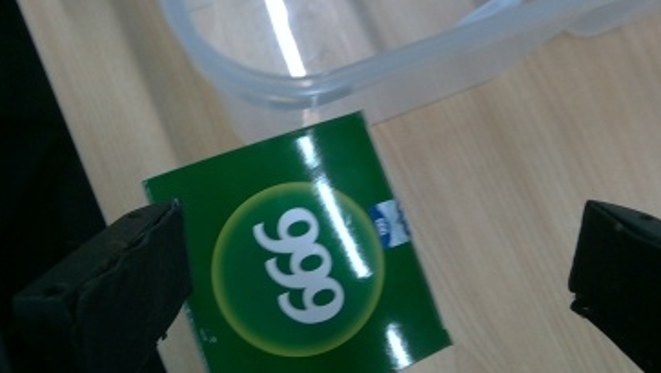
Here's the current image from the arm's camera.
**Question:** Distance, the green box at pixel (299, 266) to the surface at (423, 4) in millimeters? Reply in plain English.
**Answer:** The green box at pixel (299, 266) and the surface at (423, 4) sit about 191 mm from each other.

**Question:** So how far away from us is the green box at pixel (299, 266) in this picture in millimeters? Reply in plain English.
**Answer:** The green box at pixel (299, 266) sits 124 mm from the camera.

**Question:** how far the surface at (512, 339) from the surface at (284, 11)
Use millimeters. Reply in plain English.
**Answer:** The surface at (512, 339) and the surface at (284, 11) are 225 mm apart.

**Question:** Depth of the surface at (470, 328) from the viewer in millimeters? Reply in plain English.
**Answer:** The surface at (470, 328) lies at roughly 212 mm from the camera.

